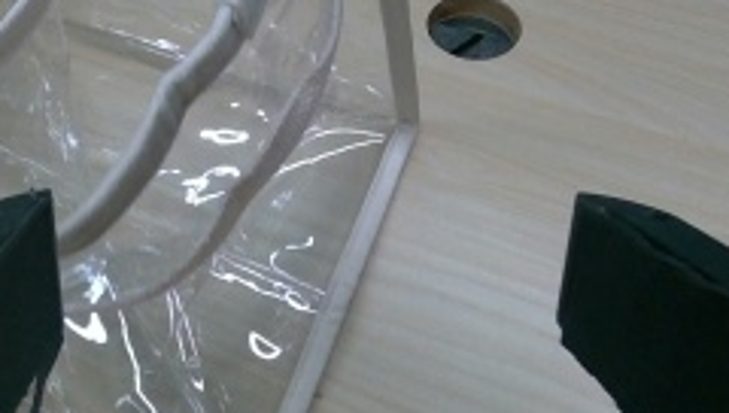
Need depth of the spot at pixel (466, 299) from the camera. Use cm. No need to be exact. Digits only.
29

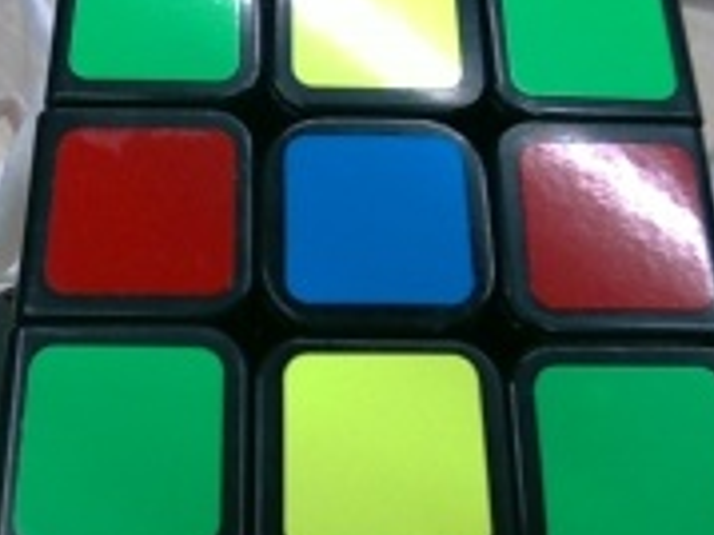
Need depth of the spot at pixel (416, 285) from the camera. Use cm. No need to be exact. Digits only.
6

